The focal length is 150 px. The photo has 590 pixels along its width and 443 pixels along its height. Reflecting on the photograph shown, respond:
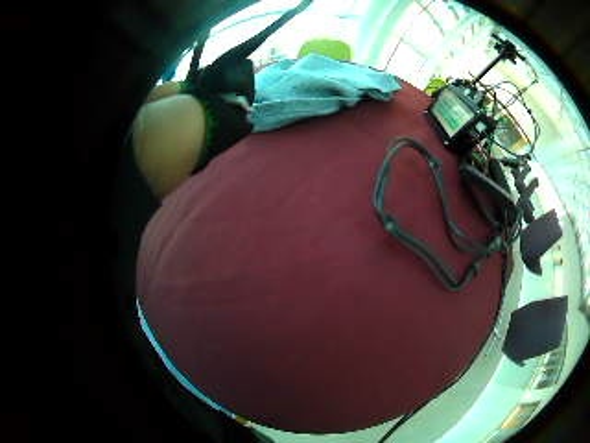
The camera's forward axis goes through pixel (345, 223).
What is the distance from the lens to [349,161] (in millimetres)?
152

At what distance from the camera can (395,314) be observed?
0.369 ft

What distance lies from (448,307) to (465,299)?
33mm

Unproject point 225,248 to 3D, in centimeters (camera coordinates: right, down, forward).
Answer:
(-10.3, 2.1, 10.2)

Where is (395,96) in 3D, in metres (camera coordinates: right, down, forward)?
(0.108, -0.276, 0.241)

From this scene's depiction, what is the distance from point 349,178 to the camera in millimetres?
145

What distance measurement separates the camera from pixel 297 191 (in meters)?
0.131

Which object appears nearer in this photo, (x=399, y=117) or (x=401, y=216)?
(x=401, y=216)

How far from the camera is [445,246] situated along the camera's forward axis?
145mm

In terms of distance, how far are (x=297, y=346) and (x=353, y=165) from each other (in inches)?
6.95

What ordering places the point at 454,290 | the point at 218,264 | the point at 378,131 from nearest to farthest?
1. the point at 218,264
2. the point at 454,290
3. the point at 378,131

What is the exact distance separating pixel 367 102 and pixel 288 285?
0.949 feet

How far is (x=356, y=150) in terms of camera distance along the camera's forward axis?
0.160m

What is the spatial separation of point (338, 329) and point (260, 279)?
7.3cm

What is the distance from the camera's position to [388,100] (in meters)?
0.224

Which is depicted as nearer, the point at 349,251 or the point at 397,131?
the point at 349,251

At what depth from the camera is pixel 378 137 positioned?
0.176 meters

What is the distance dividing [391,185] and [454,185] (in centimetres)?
11.5

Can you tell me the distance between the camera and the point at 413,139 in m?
0.193

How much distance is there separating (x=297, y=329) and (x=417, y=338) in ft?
0.370

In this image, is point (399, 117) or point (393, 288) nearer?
point (393, 288)

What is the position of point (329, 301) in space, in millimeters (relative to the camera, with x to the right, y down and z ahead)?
(-13, 61, 108)

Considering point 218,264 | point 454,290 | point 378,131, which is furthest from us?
point 378,131
